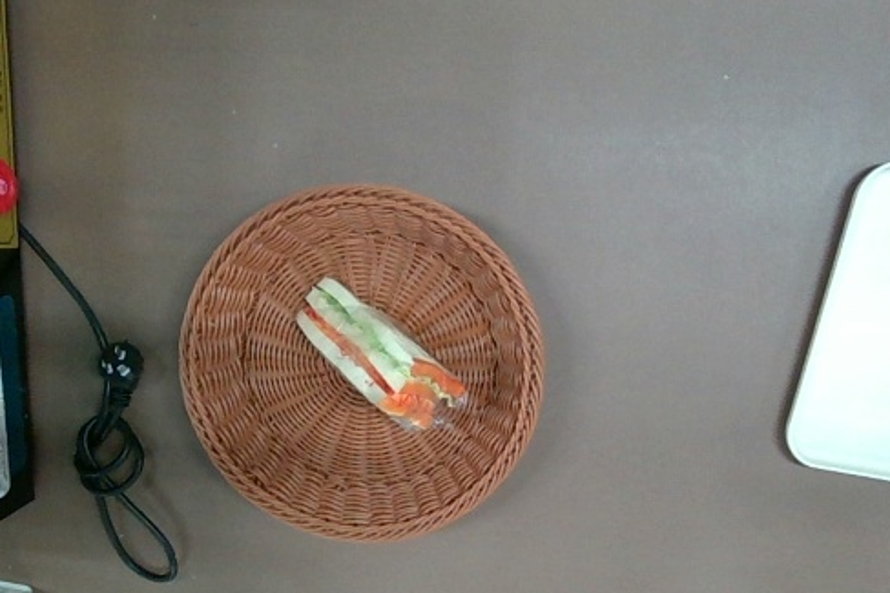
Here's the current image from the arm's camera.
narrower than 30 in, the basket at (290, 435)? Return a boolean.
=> true
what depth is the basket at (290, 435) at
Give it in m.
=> 0.610
